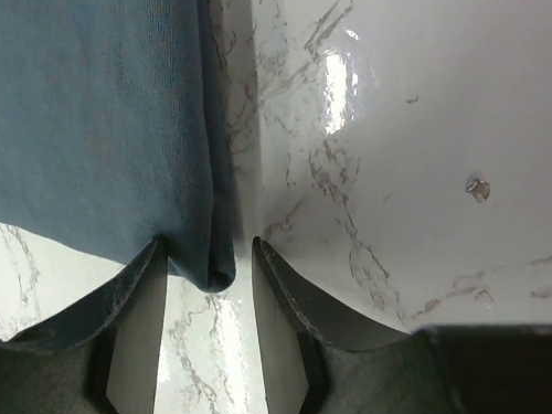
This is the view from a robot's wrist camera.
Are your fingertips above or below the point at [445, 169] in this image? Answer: below
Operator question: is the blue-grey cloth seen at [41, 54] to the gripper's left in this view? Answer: yes
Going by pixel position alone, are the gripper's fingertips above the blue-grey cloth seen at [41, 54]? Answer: no
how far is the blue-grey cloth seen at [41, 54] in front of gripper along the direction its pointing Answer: roughly 6.6 cm
